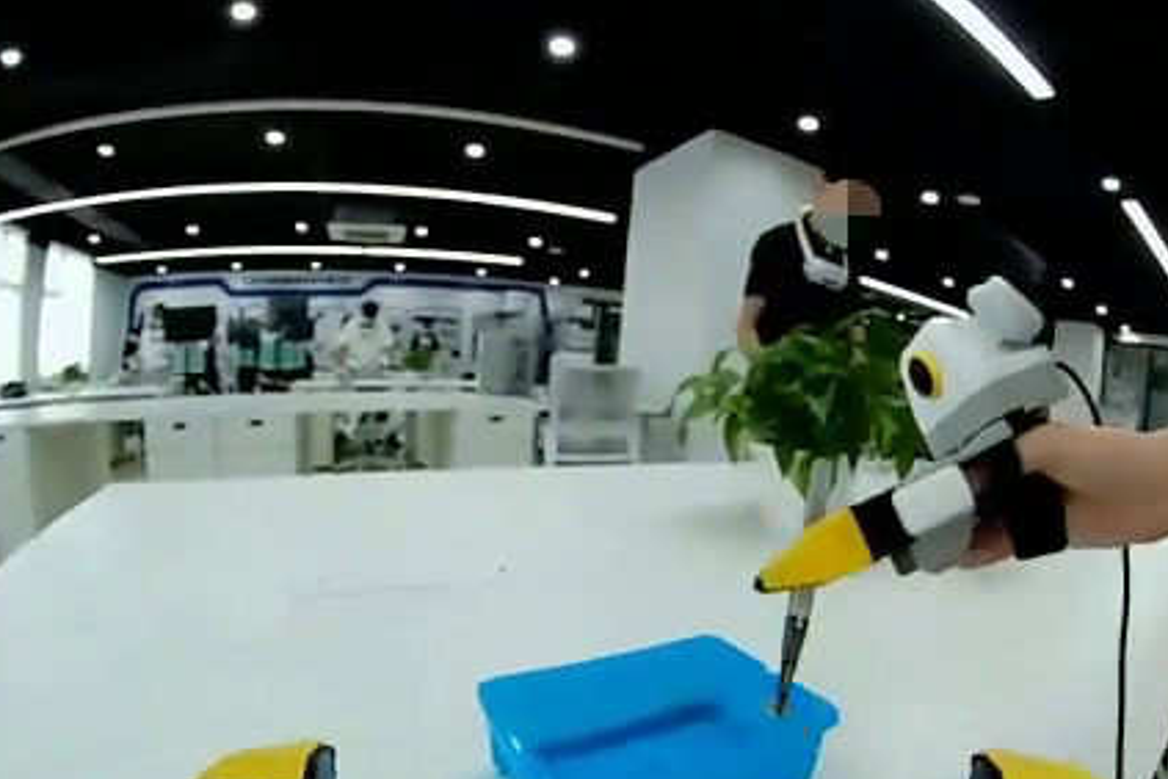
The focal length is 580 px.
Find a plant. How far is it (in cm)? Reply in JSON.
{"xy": [821, 396], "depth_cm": 72.3}
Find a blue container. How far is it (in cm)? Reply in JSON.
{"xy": [636, 749], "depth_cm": 32.6}
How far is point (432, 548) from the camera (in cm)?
65.9
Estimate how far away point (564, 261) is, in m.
5.387
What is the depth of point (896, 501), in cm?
23.2
